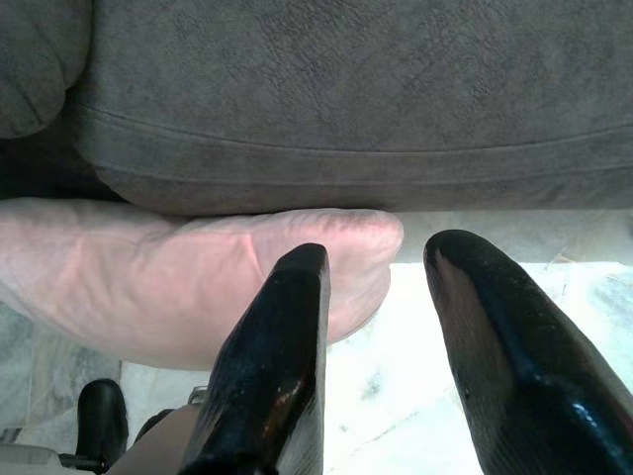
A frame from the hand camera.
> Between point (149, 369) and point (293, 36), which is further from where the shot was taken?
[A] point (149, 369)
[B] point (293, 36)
A
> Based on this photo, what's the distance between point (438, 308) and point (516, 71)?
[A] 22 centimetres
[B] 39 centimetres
A
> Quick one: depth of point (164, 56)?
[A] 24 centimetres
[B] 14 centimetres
A
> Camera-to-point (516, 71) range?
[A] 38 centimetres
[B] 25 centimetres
B
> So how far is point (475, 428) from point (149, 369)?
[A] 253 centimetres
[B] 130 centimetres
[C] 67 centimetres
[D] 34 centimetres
C
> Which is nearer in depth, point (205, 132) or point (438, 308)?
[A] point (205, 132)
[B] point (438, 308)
B
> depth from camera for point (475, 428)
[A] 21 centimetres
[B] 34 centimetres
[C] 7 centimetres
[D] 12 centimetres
C
